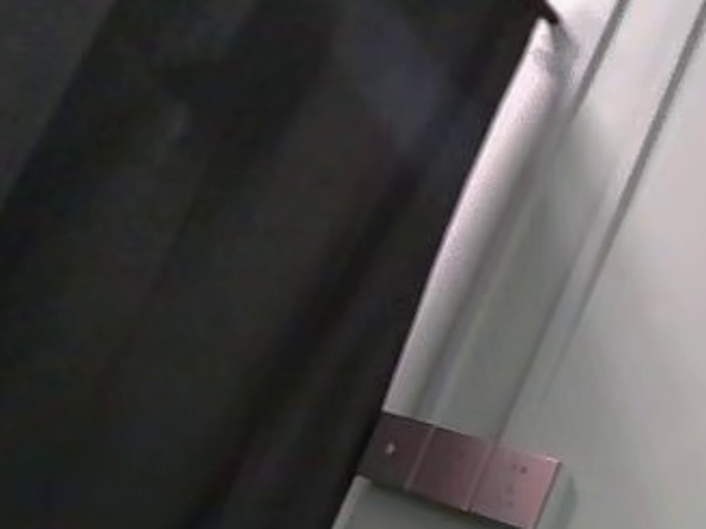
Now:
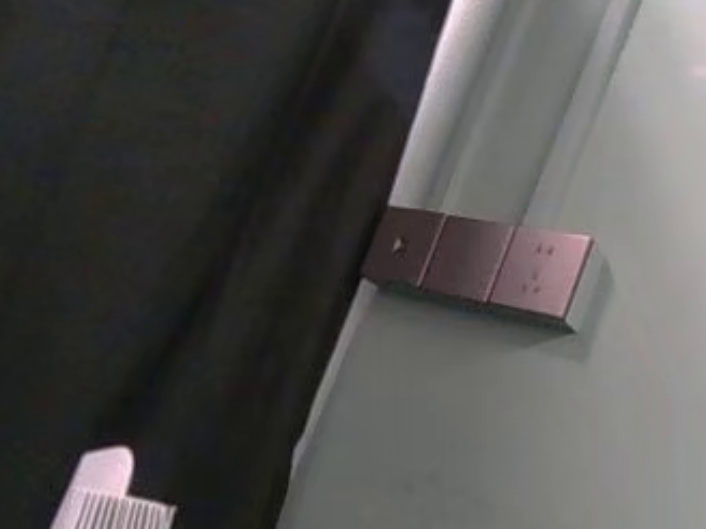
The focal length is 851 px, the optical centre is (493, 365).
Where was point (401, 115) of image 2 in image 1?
[399, 332]
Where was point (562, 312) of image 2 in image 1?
[532, 526]
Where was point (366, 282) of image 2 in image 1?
[361, 478]
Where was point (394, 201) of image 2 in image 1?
[389, 407]
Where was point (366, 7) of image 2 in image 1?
[374, 243]
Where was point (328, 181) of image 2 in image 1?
[332, 392]
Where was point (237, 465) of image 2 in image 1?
out of view
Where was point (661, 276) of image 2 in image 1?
[618, 498]
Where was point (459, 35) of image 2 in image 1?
[452, 262]
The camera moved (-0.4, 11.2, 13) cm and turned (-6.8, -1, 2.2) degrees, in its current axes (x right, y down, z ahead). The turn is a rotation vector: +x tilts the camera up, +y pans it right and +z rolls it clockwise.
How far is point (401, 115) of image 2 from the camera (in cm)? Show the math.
Same point in image 1: (399, 332)
Lens distortion: small
Without the rotation = (399, 332) rotated by (6.8, 1, -2.2) degrees = (410, 233)
Disparity in y = 233 − 115 = 118 px
Pixels from centre = 233 − 365 = -132 px
Depth = (focal length × move down − pixels from centre × move ahead) ÷ disparity = (851 × 11.2 − (-132) × 13) ÷ 118 = (9531.2 − (-1716)) ÷ 118 = 11247.2 ÷ 118 = 95.3 cm
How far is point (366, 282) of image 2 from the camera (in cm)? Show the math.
Same point in image 1: (361, 478)
Lens distortion: small
Without the rotation = (361, 478) rotated by (6.8, 1, -2.2) degrees = (380, 381)
Disparity in y = 381 − 282 = 99 px
Pixels from centre = 381 − 365 = 16 px
Depth = (focal length × move down − pixels from centre × move ahead) ÷ disparity = (851 × 11.2 − 16 × 13) ÷ 99 = (9531.2 − 208) ÷ 99 = 9323.2 ÷ 99 = 94.2 cm
